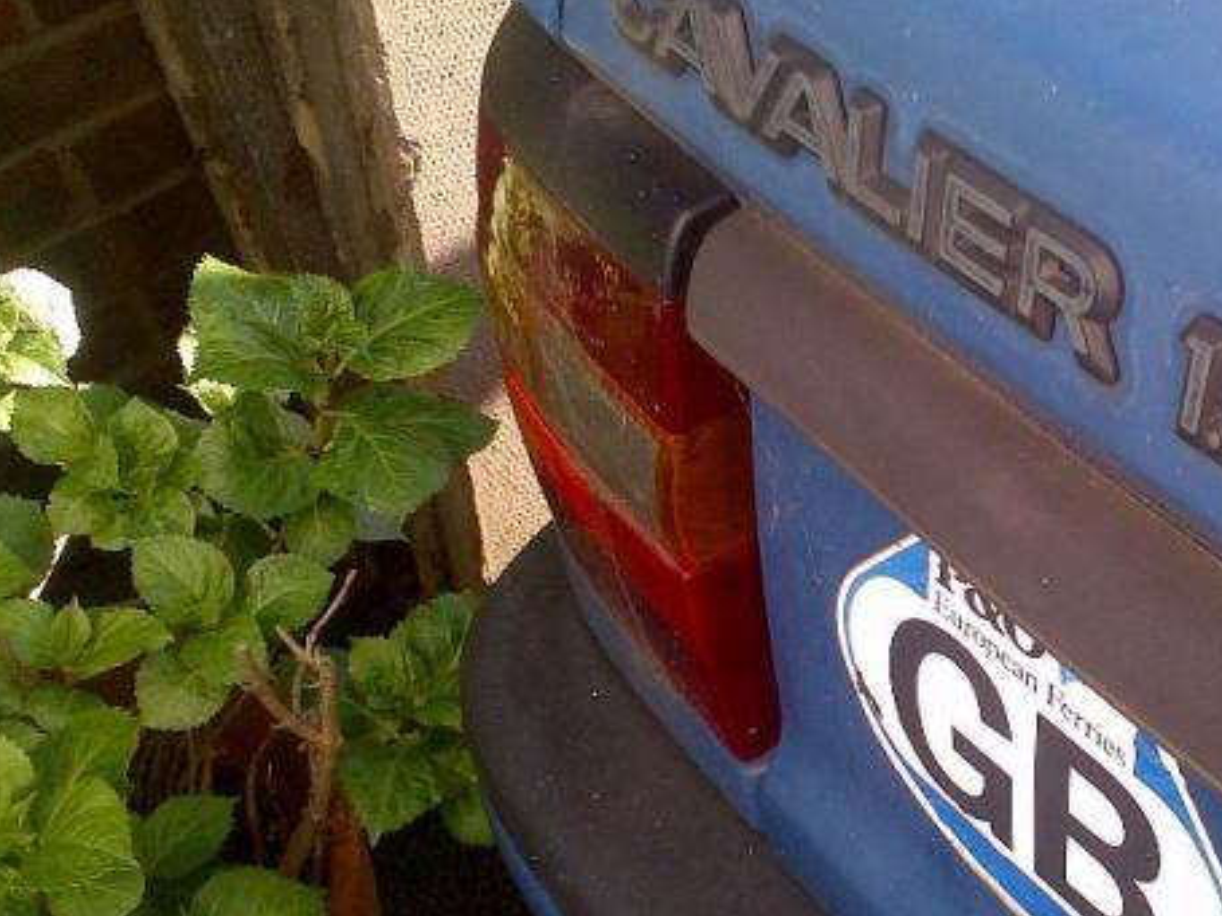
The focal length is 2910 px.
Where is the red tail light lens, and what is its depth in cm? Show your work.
Position in the image: (632, 449)
Endpoints: (487, 122), (766, 750)
Span in pixels = sqrt((766 - 487)**2 + (750 - 122)**2) = 687 px
True span ~ 25.4 cm
Distance = focal length * true span / span in pixels = 2910 * 25.4 / 687 = 107.6 cm
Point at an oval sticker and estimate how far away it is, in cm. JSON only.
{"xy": [1043, 788], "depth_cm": 96.7}
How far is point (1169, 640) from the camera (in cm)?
86.3
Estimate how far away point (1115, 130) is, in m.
0.84
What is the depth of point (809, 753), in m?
1.11
